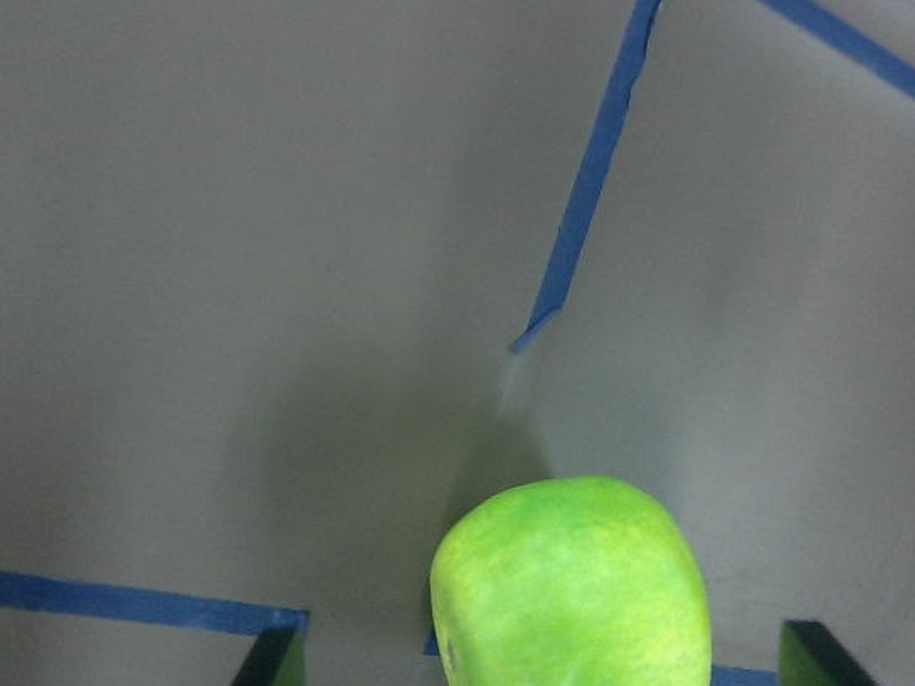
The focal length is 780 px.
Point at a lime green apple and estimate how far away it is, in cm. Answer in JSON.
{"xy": [569, 592], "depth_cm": 19.9}
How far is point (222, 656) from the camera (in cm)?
23.5
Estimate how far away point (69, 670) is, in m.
0.220
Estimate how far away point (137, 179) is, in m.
0.202
